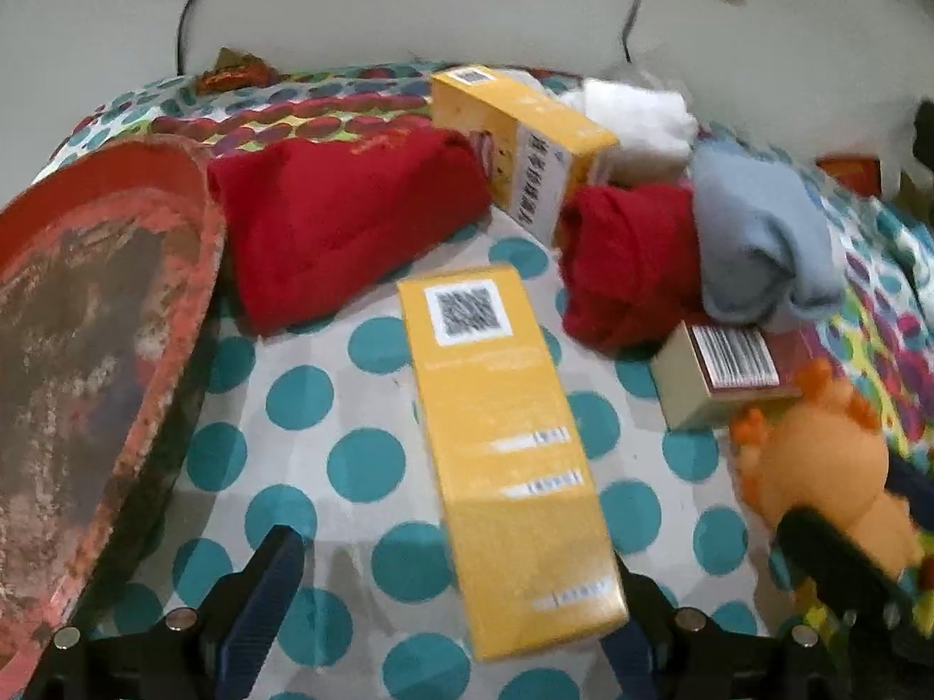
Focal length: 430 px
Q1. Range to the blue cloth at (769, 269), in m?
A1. That's 0.087 m.

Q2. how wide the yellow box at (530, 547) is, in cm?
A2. Just about 2.9 cm.

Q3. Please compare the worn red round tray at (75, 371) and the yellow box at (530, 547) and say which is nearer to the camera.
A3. Looks like the yellow box.

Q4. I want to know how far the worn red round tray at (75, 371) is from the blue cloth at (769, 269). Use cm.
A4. Around 26.7 cm, point to point.

